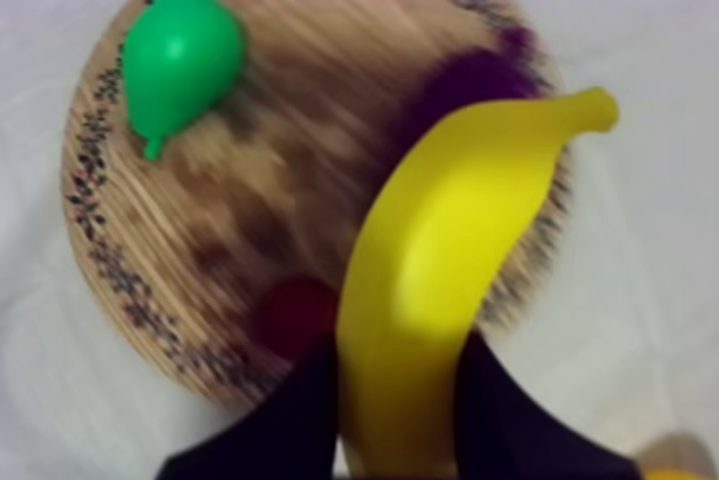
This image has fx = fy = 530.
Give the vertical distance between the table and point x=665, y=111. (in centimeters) Its height is 0.0 centimeters.
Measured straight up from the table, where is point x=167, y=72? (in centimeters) Its height is 5.0 centimeters.
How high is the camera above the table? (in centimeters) It's 29.8 centimeters up.
